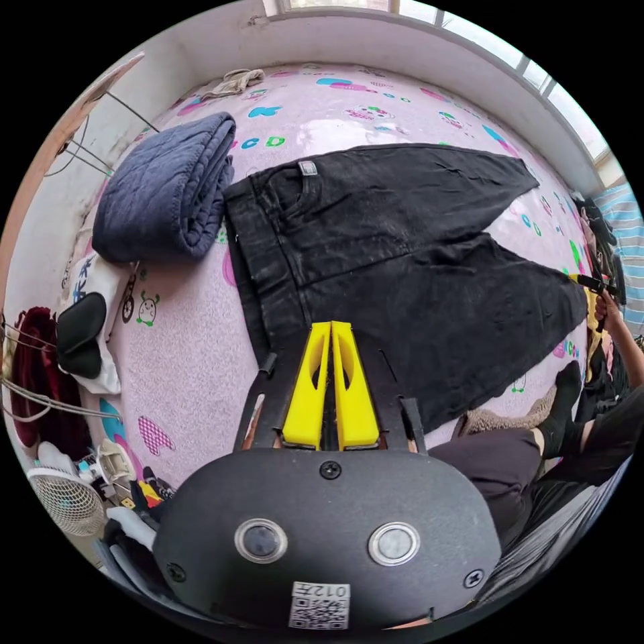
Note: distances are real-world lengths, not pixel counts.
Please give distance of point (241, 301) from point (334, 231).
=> 0.155 m
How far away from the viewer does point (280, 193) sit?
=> 0.238 m
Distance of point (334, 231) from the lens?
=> 0.235 m
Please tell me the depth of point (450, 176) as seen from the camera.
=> 0.249 m
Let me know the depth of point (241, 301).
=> 0.234 m
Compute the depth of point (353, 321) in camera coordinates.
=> 0.219 m
